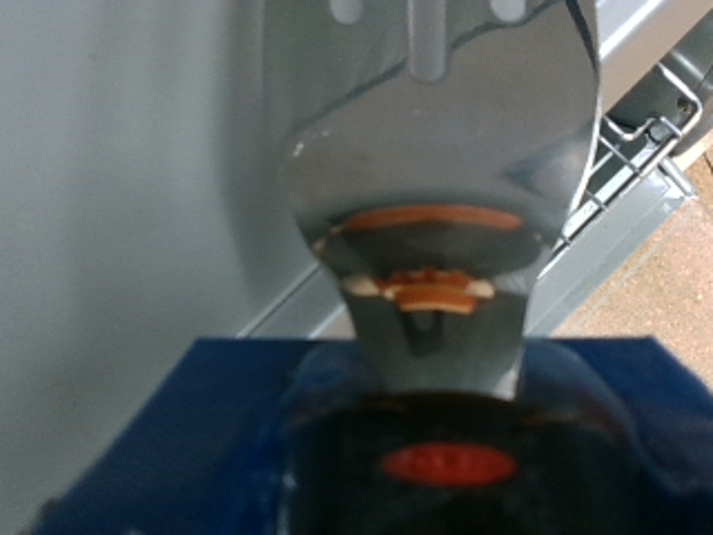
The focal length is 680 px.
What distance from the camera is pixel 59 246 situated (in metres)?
0.12

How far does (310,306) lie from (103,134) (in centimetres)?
4.9

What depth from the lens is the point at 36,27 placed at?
4.94 inches

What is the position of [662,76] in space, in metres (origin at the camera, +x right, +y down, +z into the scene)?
(0.108, -0.069, 0.250)

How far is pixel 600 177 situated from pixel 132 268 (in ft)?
0.61

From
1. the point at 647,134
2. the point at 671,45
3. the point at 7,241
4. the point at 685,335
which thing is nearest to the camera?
the point at 7,241

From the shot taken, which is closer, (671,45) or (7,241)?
(7,241)

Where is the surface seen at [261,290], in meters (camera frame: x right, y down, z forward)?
(-0.020, 0.005, 0.130)

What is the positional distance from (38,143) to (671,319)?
1.093 feet

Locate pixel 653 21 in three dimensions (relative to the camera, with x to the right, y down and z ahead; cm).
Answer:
(6.0, -5.1, 14.3)

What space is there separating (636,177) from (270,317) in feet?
0.56

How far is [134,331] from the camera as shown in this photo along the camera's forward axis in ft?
0.42

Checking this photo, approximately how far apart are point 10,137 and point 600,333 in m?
0.31

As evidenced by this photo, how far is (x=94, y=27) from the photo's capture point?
0.12 metres

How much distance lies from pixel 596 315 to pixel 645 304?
1.05 inches

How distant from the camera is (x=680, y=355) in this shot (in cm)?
36.4

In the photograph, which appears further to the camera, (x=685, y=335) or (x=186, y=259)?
(x=685, y=335)

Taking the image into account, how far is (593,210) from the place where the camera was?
0.822 feet

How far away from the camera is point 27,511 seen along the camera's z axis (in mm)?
126

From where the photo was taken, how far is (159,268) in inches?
5.01

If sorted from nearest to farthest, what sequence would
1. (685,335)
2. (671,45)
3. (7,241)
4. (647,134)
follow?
(7,241), (671,45), (647,134), (685,335)

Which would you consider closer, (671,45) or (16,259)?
(16,259)

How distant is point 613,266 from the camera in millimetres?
308
